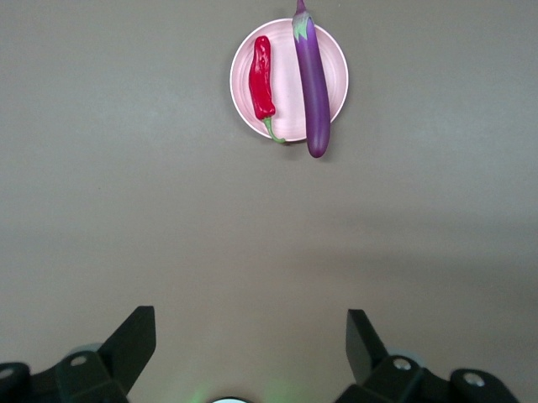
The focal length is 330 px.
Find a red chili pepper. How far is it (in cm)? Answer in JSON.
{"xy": [261, 67], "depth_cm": 53.4}
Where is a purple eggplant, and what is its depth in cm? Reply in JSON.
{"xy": [311, 67], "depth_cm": 50.1}
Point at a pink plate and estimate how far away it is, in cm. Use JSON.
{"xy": [288, 119], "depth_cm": 57.1}
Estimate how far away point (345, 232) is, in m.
0.601
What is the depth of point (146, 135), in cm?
58.2
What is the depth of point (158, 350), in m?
0.637
